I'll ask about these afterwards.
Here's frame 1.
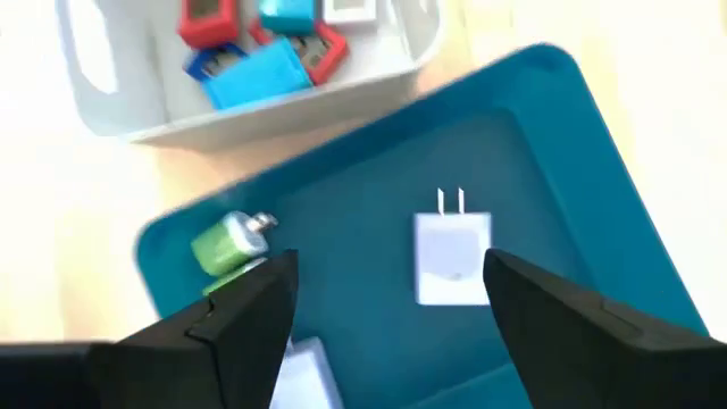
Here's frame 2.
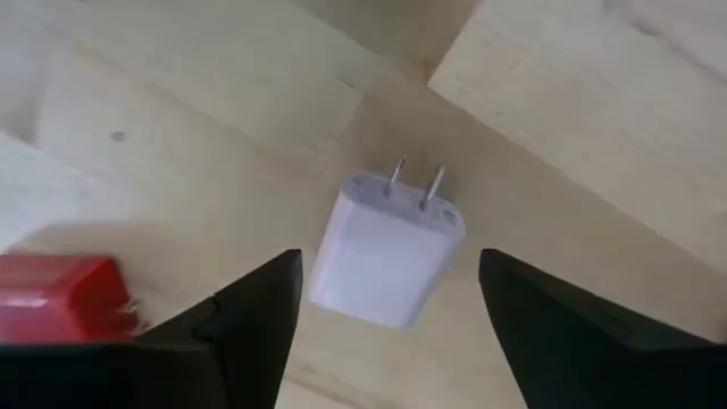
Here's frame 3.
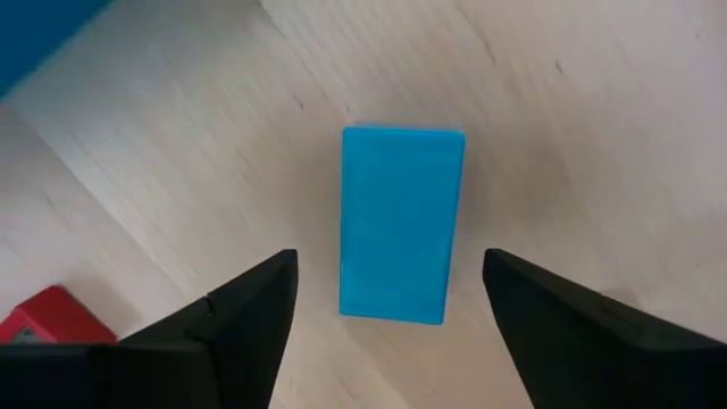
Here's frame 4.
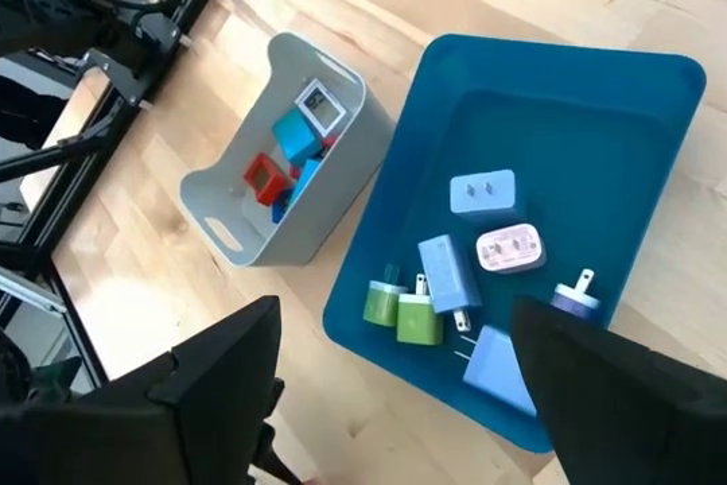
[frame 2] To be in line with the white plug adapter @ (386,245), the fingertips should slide 4 mm to the left.
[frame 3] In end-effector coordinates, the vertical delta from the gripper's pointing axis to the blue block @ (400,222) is 13 mm up.
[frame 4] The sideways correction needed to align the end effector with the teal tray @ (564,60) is 135 mm to the right.
